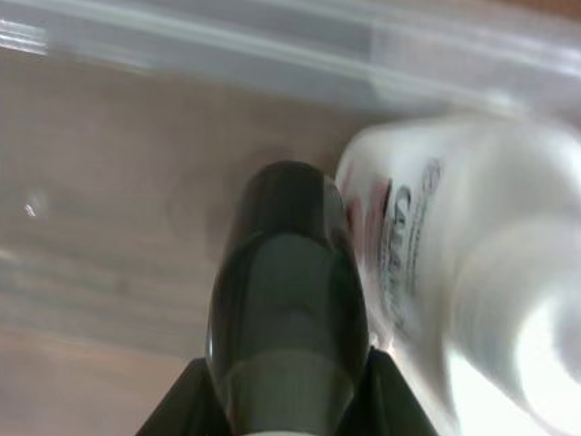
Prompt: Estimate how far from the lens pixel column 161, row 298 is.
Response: It's 17.8 cm away.

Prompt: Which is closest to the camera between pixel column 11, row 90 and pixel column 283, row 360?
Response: That would be pixel column 283, row 360.

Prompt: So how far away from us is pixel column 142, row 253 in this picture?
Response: Roughly 17.4 cm.

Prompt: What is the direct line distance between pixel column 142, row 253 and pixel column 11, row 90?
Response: I'd say 7.9 cm.

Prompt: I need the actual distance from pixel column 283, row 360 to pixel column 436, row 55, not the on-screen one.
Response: Straight line: 13.6 cm.

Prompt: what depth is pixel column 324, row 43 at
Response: The camera is 16.3 cm from pixel column 324, row 43.

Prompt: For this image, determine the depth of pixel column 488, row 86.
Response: It's 16.9 cm away.

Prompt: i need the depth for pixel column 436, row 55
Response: 16.6 cm or so.

